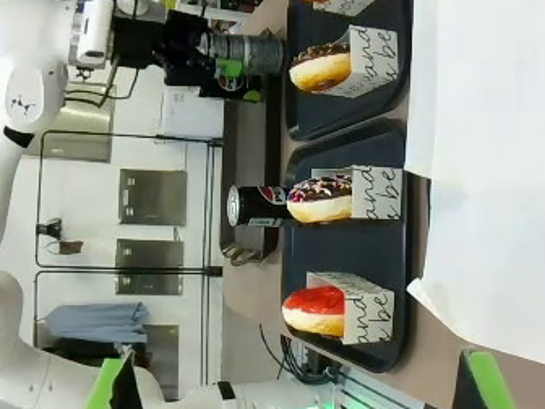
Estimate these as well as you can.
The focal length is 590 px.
Prompt: Q: distance between point (x=511, y=281) and point (x=495, y=33), in meters? Tell me briefly.
Response: I get 0.19 metres.

Prompt: What's the depth of point (x=80, y=346) in this frame, in meters? Tell me briefly.
Response: I'd estimate 4.16 metres.

Prompt: Is point (x=197, y=187) or point (x=479, y=229) the nearer one? Tell me briefly.
Response: Point (x=479, y=229), it seems.

Prompt: Point (x=495, y=33) and point (x=167, y=367): how much farther off is the second one, in meters? Tell me briefly.
Response: Point (x=167, y=367) is farther by 3.92 metres.

